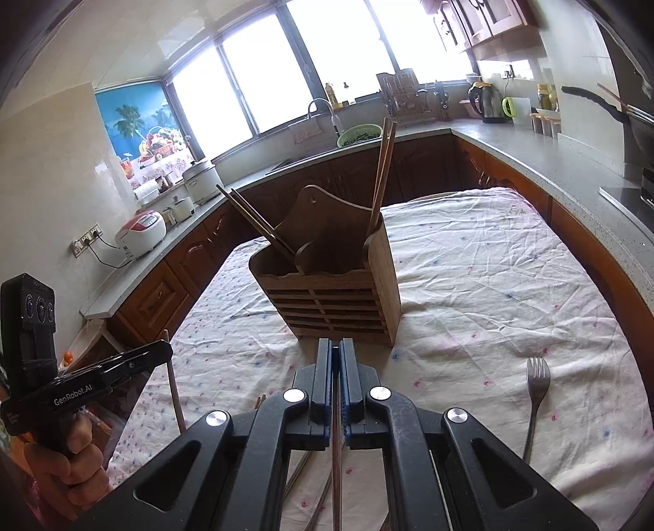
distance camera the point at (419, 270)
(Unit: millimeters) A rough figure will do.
About 375 millimeters.
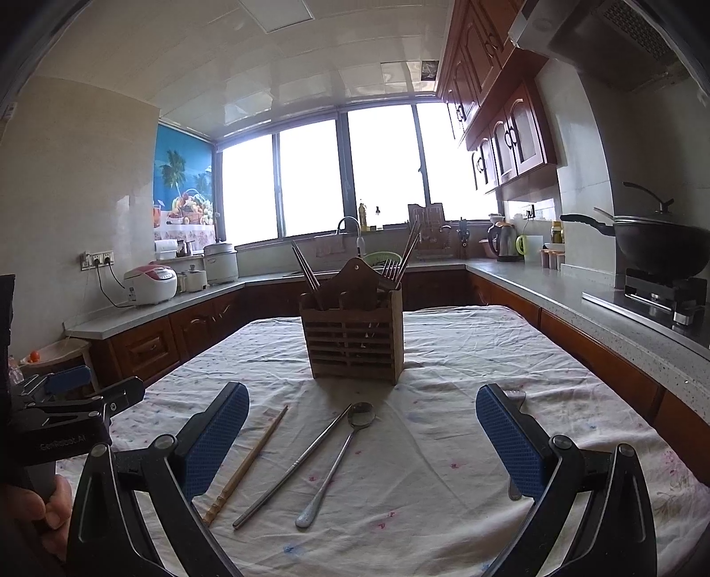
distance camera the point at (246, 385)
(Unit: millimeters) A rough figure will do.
About 420 millimeters.
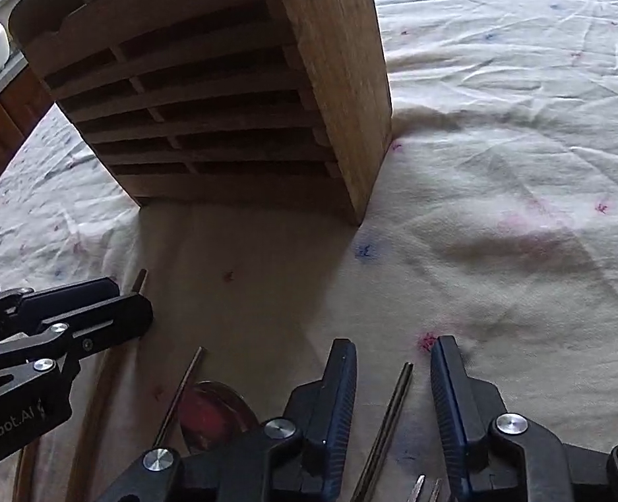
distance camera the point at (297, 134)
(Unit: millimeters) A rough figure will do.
About 135 millimeters.
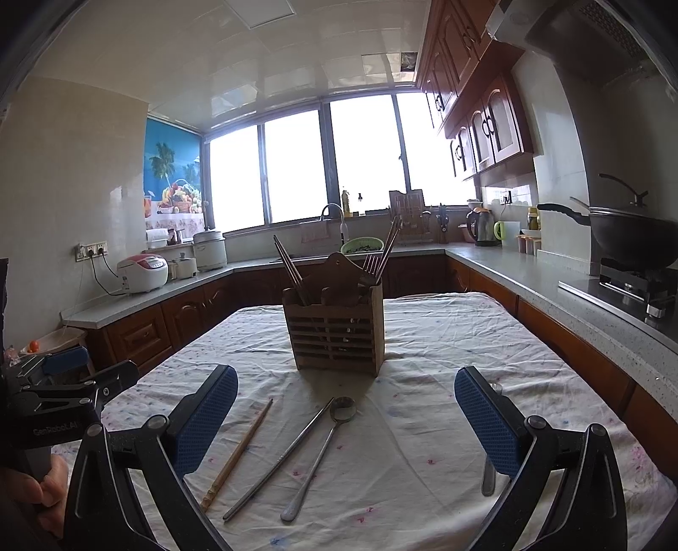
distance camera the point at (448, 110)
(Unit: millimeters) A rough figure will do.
About 1291 millimeters.
